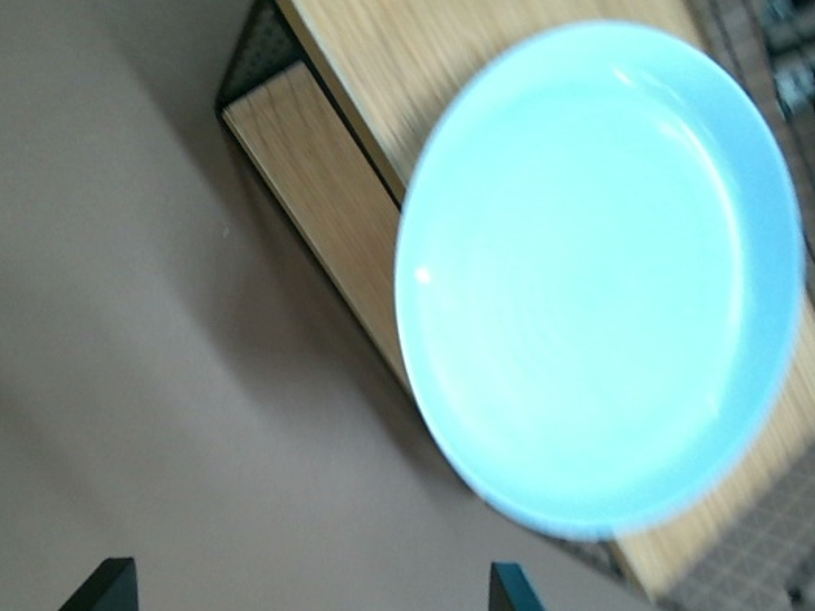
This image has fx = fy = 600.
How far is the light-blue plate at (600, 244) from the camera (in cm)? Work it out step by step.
Actual size ≈ 18.9 cm
Opposite edges: (598, 22), (598, 537)
Apparent size = 537 - 22 = 515 px
Depth = focal length * actual size / apparent size = 600 * 18.9 / 515 = 22.0 cm
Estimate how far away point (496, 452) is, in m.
0.224
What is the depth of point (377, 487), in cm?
39.3
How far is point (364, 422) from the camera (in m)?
0.385
